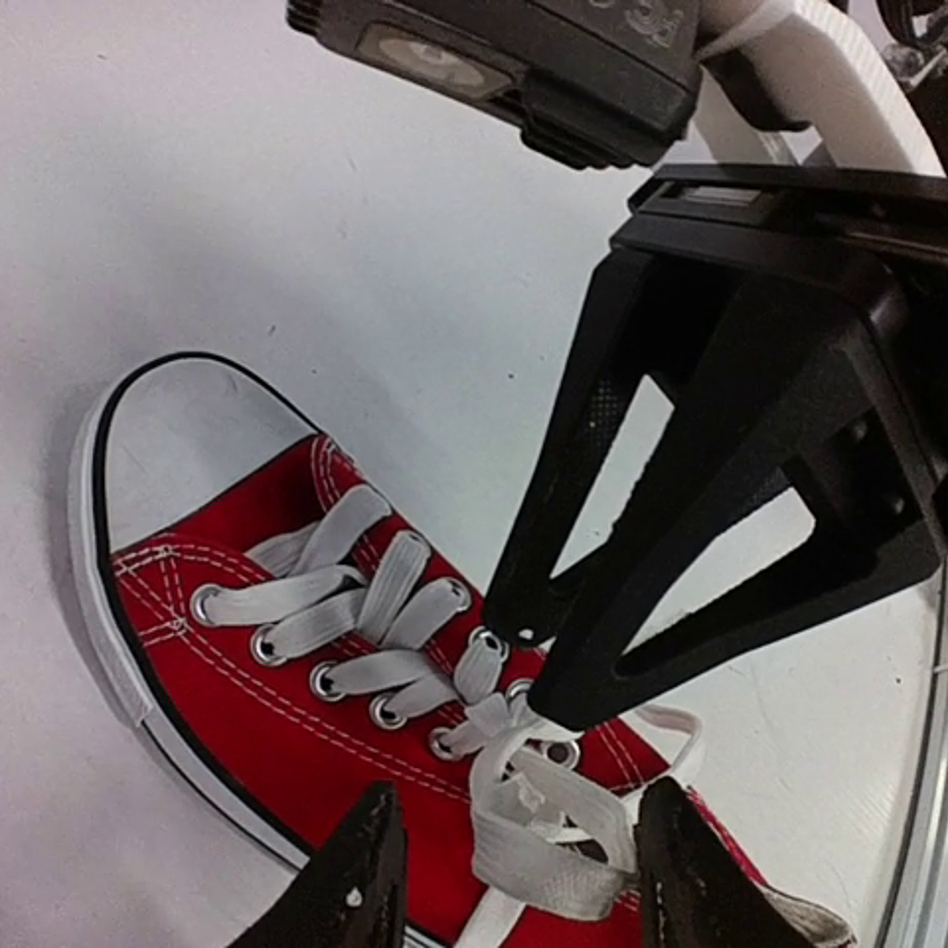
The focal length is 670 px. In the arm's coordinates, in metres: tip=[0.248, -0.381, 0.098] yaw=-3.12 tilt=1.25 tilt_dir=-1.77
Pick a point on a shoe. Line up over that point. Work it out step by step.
Shoe: pixel (303, 656)
Spot straight below the gripper: (339, 860)
Gap right in the picture ≈ -0.026 m
Gap up in the picture ≈ 0.040 m
Picture right, in the arm's axes = (cos(yaw), sin(yaw)) = (cos(-3.12), sin(-3.12)) = (-1.000, -0.022)
Picture up, in the arm's axes = (-sin(yaw), cos(yaw)) = (0.022, -1.000)
Move = gap right · picture right + gap up · picture up = -0.026 · (-1.000, -0.022) + 0.040 · (0.022, -1.000) = (0.027, -0.039) m
Goal = tip + move = (0.248, -0.381) + (0.027, -0.039) = (0.275, -0.420) m
Length of the move = √(0.027² + (-0.039)²) = 0.047 m
Lined up before moving (within 0.02 m)? 0.047 ≥ 0.02, so no
